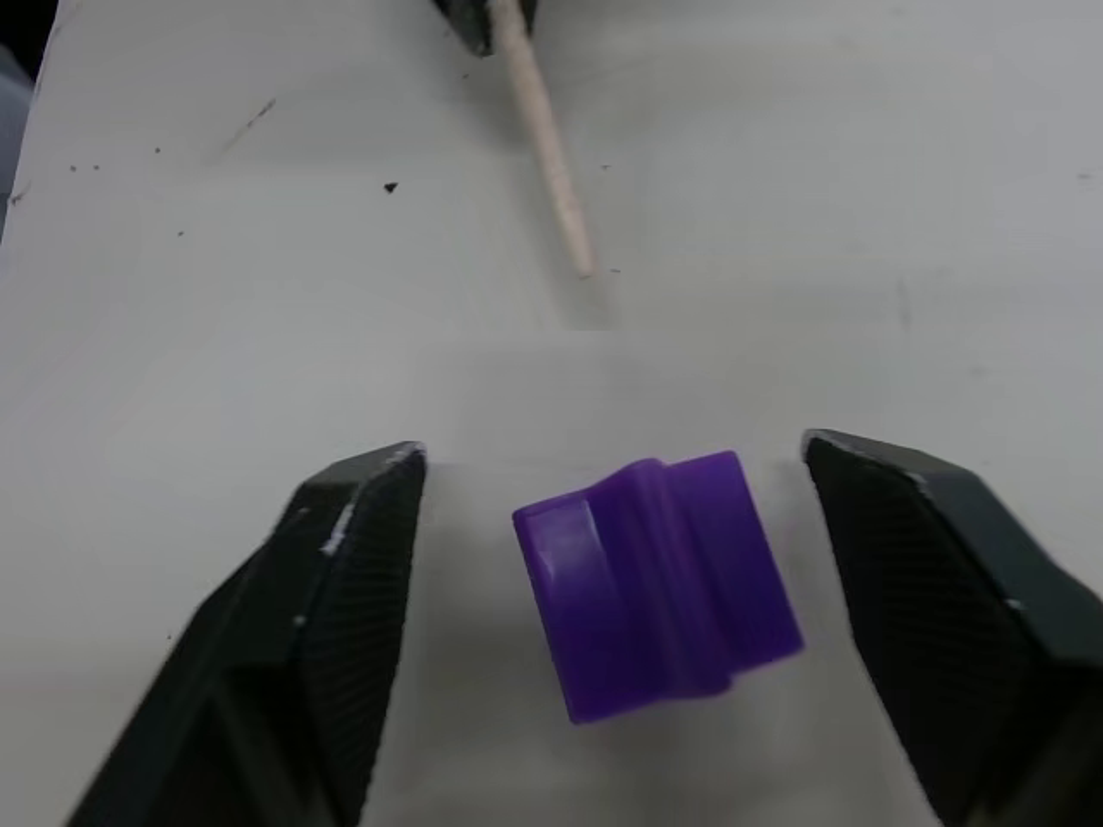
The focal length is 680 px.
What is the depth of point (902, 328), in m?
0.123
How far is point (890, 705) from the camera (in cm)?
8.0
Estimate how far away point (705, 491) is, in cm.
9.0
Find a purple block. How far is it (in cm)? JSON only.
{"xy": [657, 581], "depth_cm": 8.5}
